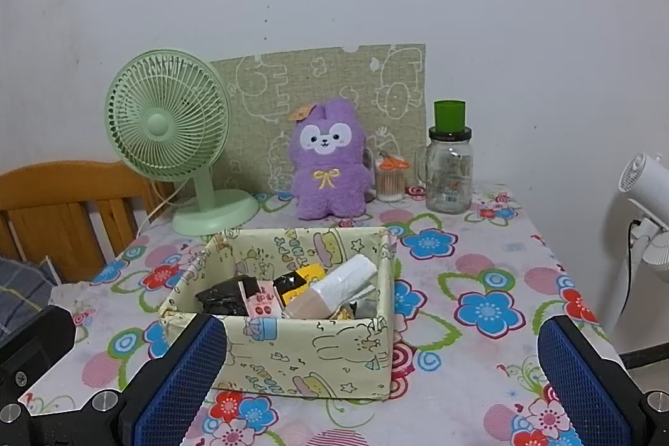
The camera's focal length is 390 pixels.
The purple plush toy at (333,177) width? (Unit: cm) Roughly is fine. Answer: About 12 cm across.
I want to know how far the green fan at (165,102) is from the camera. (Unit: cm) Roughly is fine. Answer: I'd say 49 cm.
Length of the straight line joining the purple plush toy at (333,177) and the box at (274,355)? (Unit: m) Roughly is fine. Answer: The distance is about 0.39 m.
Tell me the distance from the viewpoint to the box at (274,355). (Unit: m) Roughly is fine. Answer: Somewhere near 0.29 m.
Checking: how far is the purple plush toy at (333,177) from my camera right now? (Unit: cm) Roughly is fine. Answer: Its depth is about 64 cm.
